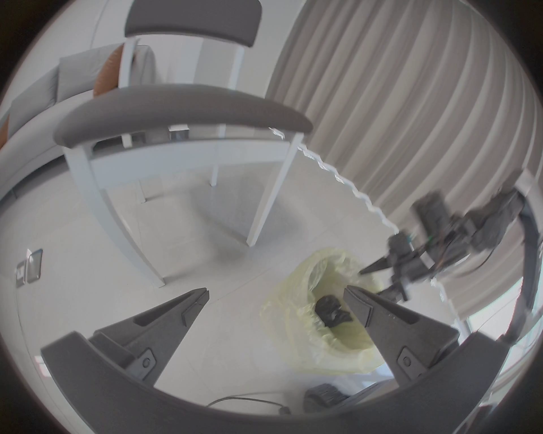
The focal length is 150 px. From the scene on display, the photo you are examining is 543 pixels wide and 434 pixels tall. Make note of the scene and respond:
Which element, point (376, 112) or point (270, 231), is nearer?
point (270, 231)

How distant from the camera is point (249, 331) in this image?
312 millimetres

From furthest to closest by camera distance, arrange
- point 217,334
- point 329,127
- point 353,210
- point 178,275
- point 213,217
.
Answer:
point 329,127 → point 353,210 → point 213,217 → point 178,275 → point 217,334

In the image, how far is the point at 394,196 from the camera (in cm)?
102.4

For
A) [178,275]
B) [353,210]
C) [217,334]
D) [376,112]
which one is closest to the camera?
[217,334]

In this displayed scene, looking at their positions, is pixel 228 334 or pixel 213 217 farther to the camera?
pixel 213 217

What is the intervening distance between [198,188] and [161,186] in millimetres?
172

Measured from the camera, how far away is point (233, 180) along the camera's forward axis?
0.655 meters

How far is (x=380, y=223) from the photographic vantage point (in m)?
0.722

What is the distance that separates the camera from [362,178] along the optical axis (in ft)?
3.347

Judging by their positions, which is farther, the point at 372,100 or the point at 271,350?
the point at 372,100

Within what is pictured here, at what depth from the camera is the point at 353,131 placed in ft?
3.471

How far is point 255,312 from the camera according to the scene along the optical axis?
0.349 meters

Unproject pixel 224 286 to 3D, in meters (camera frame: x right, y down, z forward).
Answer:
(-0.128, 0.191, 0.372)

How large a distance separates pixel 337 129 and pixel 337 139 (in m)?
0.107

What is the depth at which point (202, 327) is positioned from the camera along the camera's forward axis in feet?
0.951

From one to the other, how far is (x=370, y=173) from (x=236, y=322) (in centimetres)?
139.8

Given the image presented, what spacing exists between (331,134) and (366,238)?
1097 mm

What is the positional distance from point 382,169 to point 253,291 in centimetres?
131.2

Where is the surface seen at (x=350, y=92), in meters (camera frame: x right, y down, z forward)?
(0.677, -1.069, 0.915)

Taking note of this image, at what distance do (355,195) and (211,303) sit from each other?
902 mm

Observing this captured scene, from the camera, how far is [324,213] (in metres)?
0.652

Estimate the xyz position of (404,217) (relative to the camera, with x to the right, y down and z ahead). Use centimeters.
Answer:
(99.4, -0.2, 86.1)
